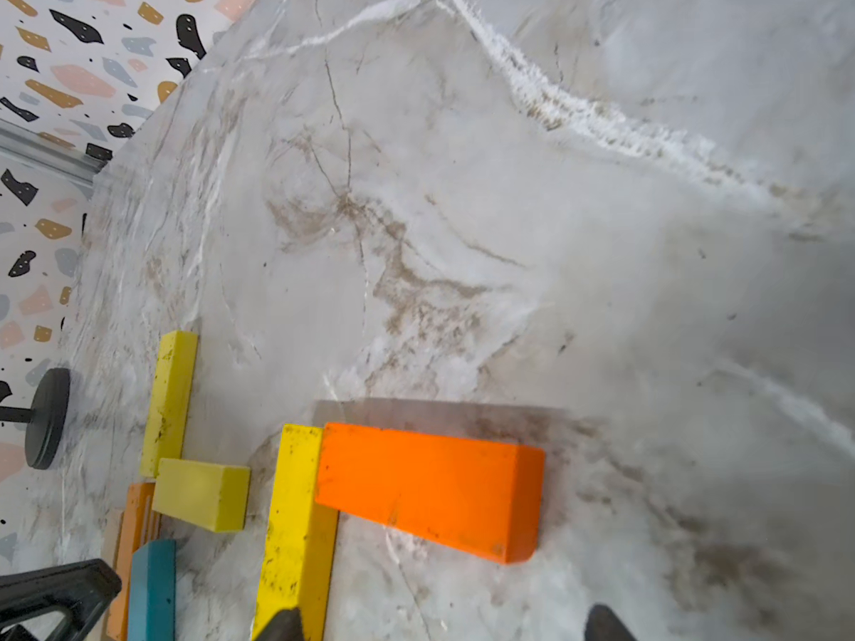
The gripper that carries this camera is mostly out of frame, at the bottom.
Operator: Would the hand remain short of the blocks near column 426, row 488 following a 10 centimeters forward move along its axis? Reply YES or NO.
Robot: NO
